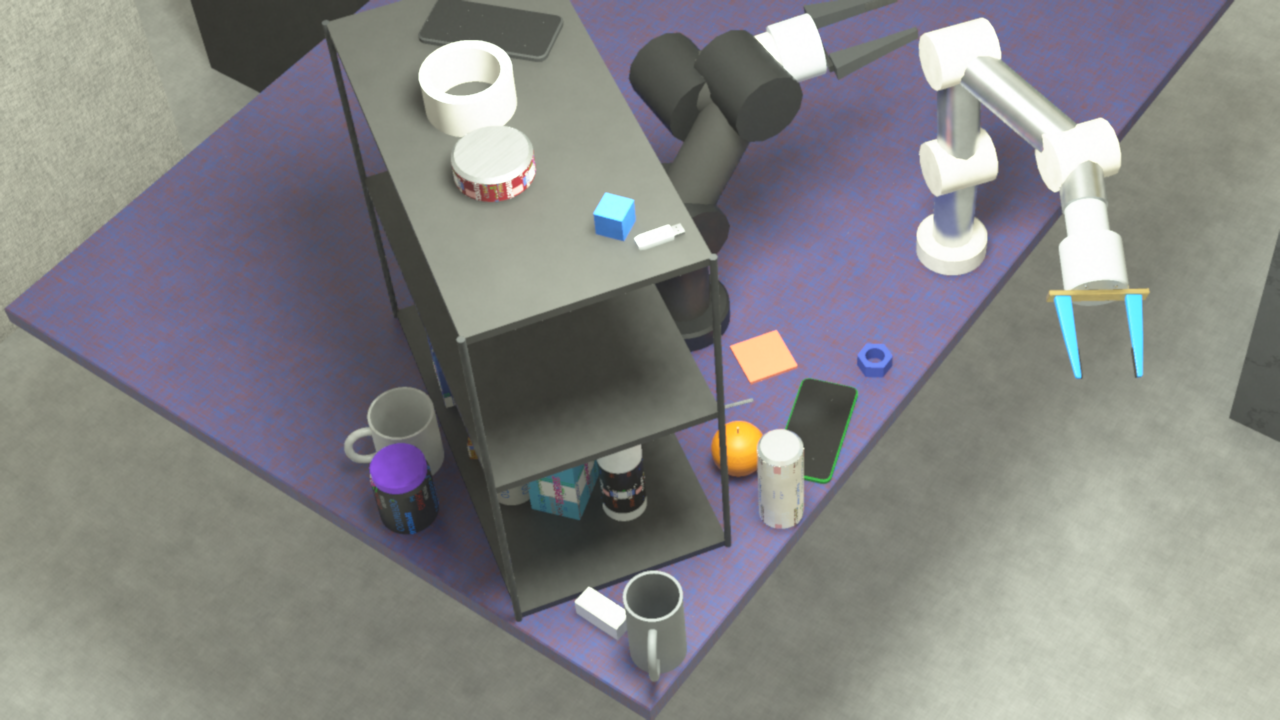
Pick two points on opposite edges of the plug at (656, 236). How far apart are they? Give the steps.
Physical size ≈ 5.0 cm
Opposite edges: (636, 244), (682, 228)
Size in pixels = √((682 - 636)² + (244 - 228)²) = 49 px
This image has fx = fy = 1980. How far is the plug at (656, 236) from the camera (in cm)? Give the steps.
Distance = focal length × physical size / size in pixels = 1980 × 5.0 / 49 = 202.0 cm
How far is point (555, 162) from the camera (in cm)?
205.9
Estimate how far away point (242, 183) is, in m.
2.79
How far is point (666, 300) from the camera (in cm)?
250.6
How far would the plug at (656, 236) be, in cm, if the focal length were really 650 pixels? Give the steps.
Distance = focal length × physical size / size in pixels = 650 × 5.0 / 49 = 66.3 cm
